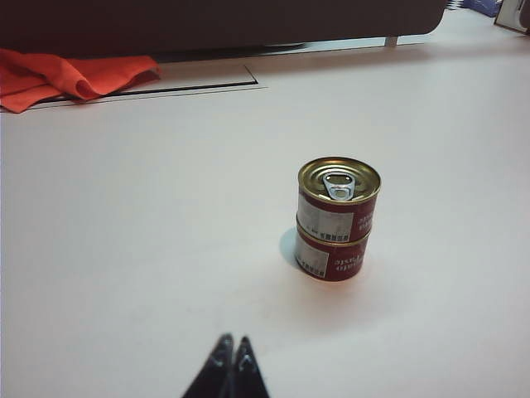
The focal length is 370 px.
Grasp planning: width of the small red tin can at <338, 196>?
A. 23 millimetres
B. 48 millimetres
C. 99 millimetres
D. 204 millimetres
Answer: B.
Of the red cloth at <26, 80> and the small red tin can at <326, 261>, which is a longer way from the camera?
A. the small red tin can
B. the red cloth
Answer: B.
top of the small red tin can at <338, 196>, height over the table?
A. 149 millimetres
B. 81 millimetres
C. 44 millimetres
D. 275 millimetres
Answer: B.
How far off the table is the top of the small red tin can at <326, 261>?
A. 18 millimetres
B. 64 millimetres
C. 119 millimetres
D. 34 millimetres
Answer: D.
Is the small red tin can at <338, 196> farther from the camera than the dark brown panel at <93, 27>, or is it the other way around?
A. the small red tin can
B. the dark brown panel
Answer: B.
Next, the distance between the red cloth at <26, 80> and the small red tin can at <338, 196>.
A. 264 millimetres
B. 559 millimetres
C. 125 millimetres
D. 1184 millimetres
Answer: B.
